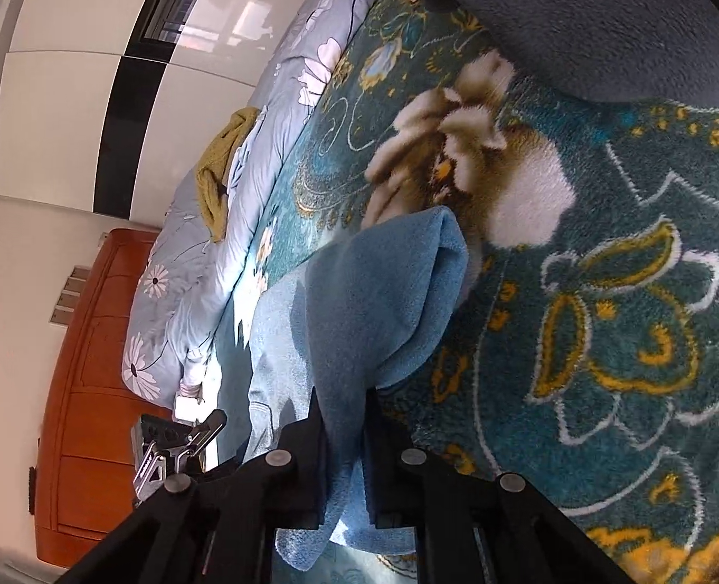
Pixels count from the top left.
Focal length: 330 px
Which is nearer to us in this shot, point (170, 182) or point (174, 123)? point (174, 123)
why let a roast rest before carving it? Resting helps the meat hold on to its juices when you slice it.
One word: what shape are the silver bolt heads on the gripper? Round
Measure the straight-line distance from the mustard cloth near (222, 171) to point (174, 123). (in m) 1.29
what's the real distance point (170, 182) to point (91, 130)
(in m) 0.66
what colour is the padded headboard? Orange-brown
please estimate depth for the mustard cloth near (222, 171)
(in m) 0.60
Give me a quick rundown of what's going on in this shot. A gripper is pinching a folded blue cloth over a plush, flower-patterned cover in what looks like a bedroom. Floral bedding with other fabric on top is bunched up behind it, next to a padded headboard. The whole view is tilted sideways.
